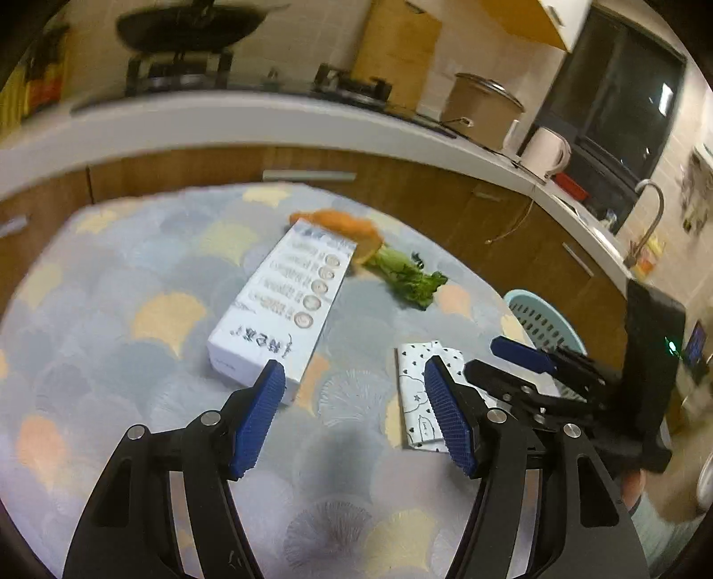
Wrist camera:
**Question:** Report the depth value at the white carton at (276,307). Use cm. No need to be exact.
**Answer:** 15

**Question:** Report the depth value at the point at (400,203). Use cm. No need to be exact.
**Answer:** 50

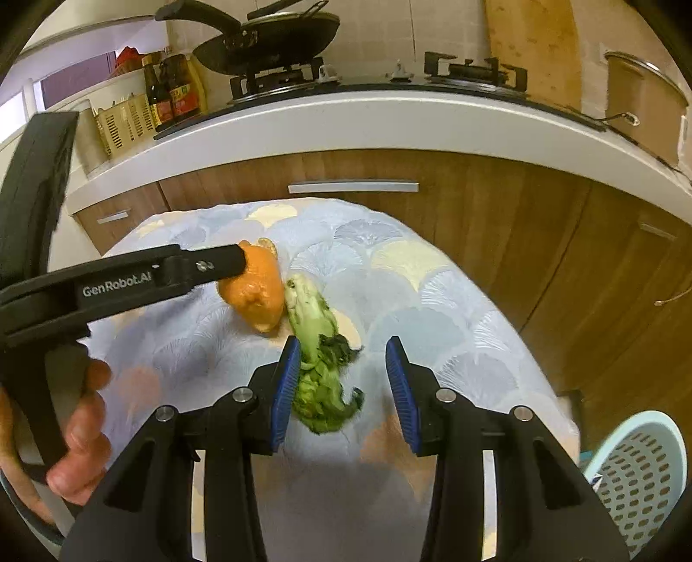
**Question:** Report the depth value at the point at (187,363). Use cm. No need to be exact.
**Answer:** 16

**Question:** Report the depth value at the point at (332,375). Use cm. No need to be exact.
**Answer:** 12

